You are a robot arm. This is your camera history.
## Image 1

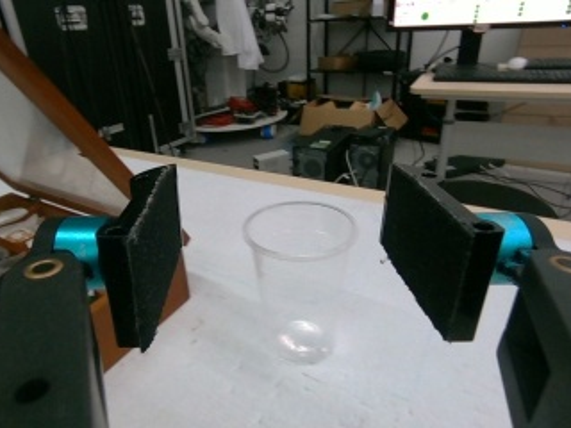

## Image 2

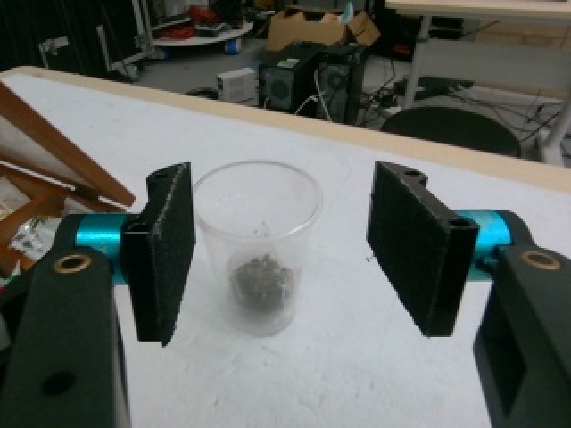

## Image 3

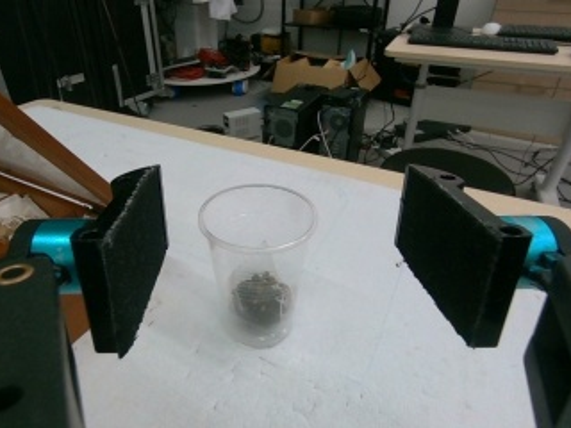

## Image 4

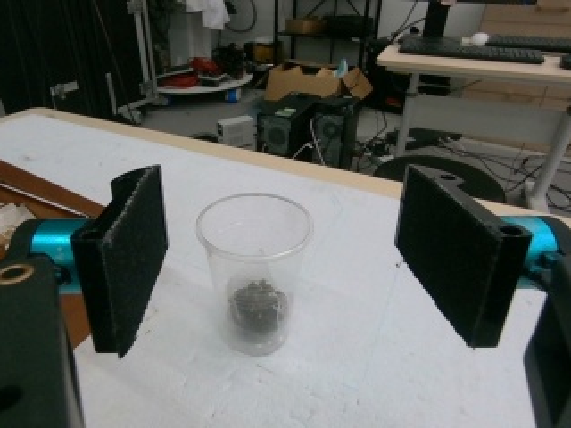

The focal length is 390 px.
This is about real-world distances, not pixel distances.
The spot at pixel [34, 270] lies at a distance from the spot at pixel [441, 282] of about 8.8 cm.
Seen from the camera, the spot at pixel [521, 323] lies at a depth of 30.4 cm.
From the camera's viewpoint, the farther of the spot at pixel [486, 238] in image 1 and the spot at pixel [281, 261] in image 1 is the spot at pixel [281, 261] in image 1.
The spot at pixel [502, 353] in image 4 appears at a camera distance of 27.9 cm.
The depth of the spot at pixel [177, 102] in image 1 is 247.6 cm.
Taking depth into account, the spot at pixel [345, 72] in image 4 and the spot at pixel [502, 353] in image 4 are 258.7 cm apart.
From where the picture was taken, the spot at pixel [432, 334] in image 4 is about 29.0 cm away.
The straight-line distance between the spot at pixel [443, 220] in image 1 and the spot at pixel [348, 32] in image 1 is 355.3 cm.
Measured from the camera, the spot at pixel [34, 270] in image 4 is 6.7 cm away.
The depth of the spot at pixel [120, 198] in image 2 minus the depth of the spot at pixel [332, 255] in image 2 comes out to -4.8 cm.
